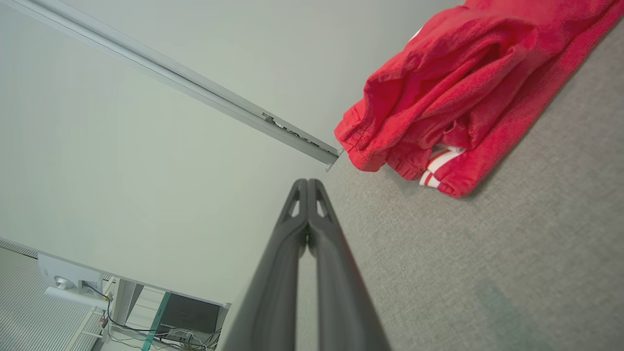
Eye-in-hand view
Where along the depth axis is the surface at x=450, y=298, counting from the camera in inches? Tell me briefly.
Roughly 6.3 inches.
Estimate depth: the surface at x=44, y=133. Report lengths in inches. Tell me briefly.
Depth: 27.7 inches.
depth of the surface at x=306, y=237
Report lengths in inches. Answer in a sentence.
The surface at x=306, y=237 sits about 3.2 inches away.
